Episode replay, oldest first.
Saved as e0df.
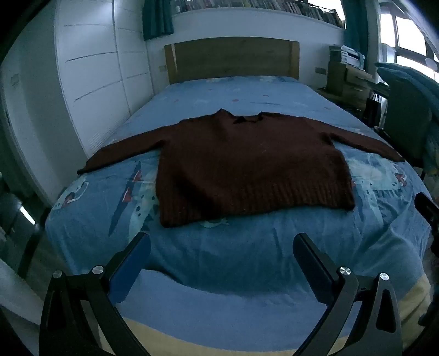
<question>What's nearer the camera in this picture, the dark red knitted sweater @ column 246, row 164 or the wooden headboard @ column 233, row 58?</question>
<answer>dark red knitted sweater</answer>
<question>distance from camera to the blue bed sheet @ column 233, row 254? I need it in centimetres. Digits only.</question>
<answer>23.6</answer>
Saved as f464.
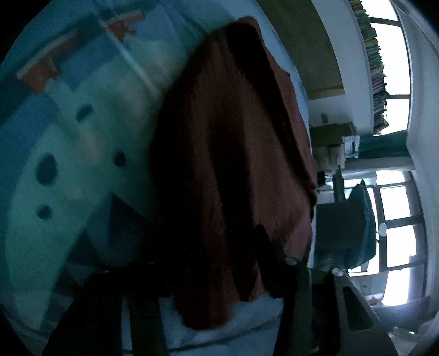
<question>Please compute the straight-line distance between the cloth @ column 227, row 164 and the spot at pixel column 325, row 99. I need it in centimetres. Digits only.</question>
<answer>215.9</answer>
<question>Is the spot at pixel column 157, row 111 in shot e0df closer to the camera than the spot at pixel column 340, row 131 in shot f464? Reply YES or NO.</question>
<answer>YES.</answer>
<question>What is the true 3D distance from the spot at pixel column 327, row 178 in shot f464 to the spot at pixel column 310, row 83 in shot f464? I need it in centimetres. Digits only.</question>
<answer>124.0</answer>
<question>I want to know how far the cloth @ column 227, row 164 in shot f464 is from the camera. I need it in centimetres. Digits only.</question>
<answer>14.1</answer>
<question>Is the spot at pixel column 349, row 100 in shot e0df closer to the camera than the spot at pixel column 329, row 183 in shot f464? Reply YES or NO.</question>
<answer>YES.</answer>
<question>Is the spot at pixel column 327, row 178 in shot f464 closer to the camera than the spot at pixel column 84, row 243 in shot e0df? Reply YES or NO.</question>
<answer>NO.</answer>
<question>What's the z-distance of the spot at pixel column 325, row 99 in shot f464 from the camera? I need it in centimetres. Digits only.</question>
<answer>155.3</answer>
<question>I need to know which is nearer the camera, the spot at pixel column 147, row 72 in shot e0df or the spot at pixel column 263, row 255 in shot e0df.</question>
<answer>spot at pixel column 263, row 255 in shot e0df</answer>
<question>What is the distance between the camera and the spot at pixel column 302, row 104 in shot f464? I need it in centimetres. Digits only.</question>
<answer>118.8</answer>
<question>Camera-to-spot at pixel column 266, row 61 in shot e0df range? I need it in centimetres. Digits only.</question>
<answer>145.8</answer>
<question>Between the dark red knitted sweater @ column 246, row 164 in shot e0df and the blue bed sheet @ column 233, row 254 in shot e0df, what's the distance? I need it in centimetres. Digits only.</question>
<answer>19.4</answer>
